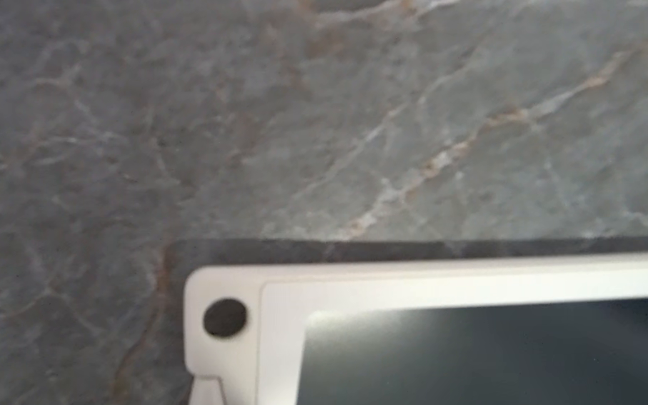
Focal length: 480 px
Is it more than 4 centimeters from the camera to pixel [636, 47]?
yes

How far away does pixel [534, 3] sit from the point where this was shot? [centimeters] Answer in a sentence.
Along the camera's viewing axis, pixel [534, 3] is 8.8 centimeters out.

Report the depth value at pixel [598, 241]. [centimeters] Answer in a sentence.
Seen from the camera, pixel [598, 241] lies at a depth of 10.8 centimeters.

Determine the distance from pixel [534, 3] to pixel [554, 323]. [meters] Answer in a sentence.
From pixel [534, 3] to pixel [554, 323] it is 0.056 meters.

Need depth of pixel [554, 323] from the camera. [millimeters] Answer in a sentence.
The camera sees pixel [554, 323] at a depth of 106 millimeters.

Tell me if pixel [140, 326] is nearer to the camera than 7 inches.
yes

